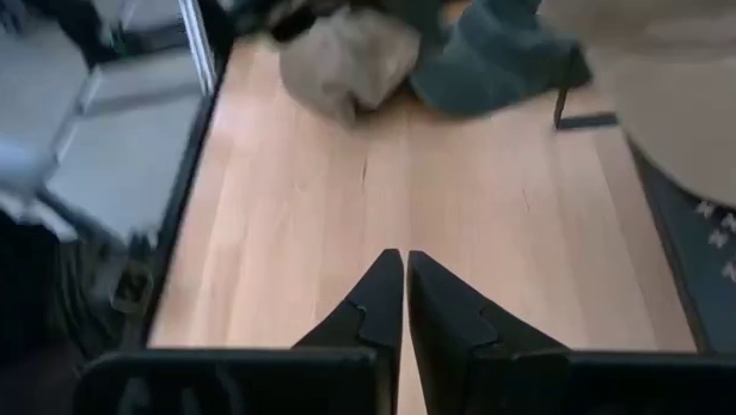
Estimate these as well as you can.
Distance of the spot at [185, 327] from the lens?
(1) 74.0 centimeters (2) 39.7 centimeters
(2) 39.7 centimeters
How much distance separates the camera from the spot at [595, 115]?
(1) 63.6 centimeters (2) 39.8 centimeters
(2) 39.8 centimeters
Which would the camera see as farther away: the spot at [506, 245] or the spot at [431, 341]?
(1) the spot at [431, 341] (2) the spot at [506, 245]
(2) the spot at [506, 245]
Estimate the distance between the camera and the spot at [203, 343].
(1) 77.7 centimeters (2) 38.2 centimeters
(2) 38.2 centimeters
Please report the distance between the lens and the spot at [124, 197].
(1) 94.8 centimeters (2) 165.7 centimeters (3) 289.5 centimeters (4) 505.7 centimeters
(2) 165.7 centimeters
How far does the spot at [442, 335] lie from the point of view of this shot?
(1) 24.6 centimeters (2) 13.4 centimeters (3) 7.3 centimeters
(3) 7.3 centimeters
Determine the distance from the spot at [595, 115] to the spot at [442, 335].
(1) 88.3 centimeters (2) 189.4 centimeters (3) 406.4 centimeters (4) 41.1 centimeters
(4) 41.1 centimeters
